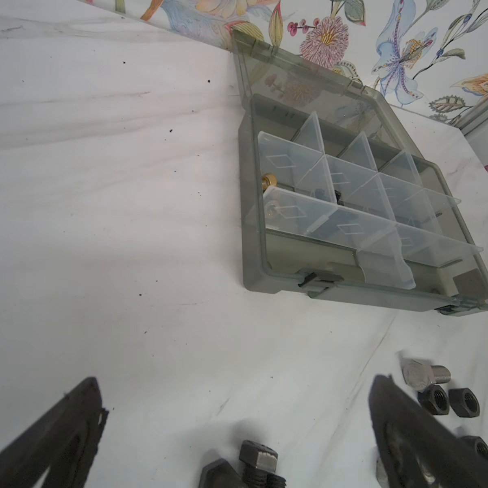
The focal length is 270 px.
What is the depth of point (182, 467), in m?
0.168
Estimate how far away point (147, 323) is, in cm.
19.6
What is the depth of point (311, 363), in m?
0.232
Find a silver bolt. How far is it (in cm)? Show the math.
Pixel: (421, 375)
Endpoints: (402, 372), (447, 382)
Apparent span = √((447 − 402)² + (382 − 372)²) = 46 px
Physical span ≈ 4.6 cm
Depth = focal length × physical span ÷ apparent span = 270 × 4.6 ÷ 46 = 27.0 cm
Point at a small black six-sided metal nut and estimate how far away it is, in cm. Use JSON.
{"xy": [464, 402], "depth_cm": 25.7}
